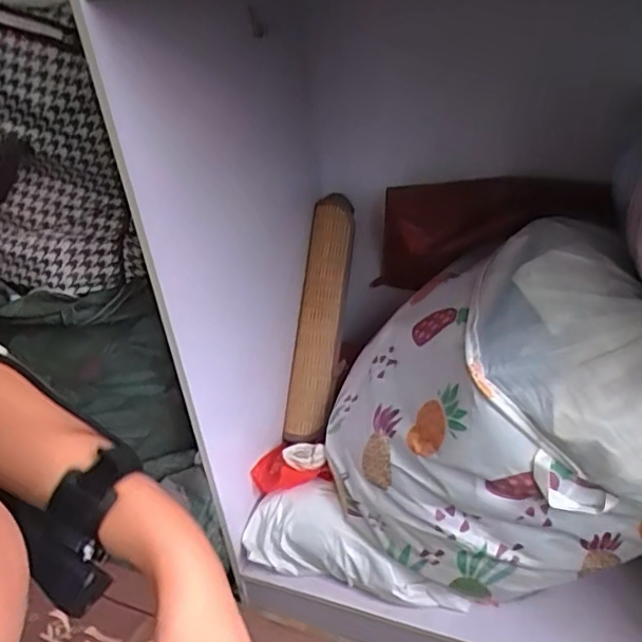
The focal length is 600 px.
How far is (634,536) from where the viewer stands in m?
0.827

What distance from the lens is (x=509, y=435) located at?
75.0 centimetres

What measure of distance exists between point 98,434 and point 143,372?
575 mm

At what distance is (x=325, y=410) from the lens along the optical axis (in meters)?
1.161

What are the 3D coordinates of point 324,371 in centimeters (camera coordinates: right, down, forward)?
(0.7, 9.8, 117.3)

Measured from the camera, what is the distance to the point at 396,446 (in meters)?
0.889

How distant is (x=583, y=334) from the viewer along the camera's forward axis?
0.726 meters

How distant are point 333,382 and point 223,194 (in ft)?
1.496

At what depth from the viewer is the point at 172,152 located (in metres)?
1.224

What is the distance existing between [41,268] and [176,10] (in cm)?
58.8

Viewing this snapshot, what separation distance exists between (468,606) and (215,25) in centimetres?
109.7

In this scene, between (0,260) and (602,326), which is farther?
(0,260)

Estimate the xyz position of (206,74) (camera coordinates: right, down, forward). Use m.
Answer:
(-0.219, -0.472, 1.153)

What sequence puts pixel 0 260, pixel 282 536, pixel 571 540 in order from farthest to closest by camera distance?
pixel 282 536 → pixel 0 260 → pixel 571 540

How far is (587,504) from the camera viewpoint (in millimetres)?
769

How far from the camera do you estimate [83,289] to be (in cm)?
91.1

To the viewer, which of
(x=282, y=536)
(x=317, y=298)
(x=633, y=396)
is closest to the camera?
(x=633, y=396)

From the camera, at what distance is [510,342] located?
75.5 centimetres

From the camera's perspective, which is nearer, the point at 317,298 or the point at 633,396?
the point at 633,396

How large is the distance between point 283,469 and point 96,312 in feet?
1.377

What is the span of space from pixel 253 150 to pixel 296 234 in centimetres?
19.6

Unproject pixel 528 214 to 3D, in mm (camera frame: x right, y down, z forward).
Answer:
(330, -169, 958)

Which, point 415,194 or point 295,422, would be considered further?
point 295,422
